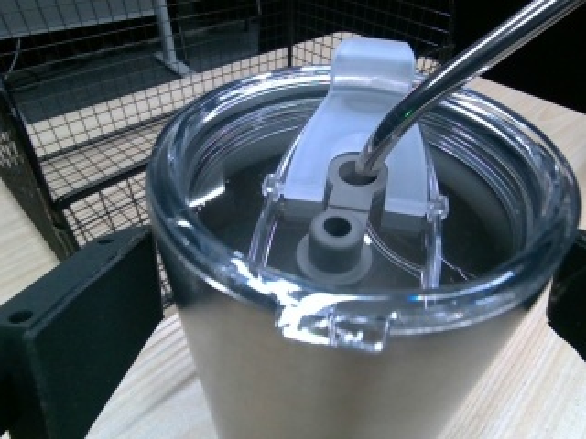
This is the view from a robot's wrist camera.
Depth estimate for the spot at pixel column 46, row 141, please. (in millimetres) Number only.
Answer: 380
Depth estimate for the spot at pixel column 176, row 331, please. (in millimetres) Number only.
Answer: 235
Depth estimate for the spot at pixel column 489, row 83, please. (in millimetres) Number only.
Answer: 523
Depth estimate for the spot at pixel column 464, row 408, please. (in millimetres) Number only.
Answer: 201
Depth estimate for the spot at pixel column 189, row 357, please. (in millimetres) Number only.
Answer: 223
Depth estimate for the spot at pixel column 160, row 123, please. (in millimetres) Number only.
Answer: 406
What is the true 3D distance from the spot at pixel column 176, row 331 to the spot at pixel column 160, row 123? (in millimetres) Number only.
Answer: 244
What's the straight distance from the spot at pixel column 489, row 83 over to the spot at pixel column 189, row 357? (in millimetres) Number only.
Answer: 515
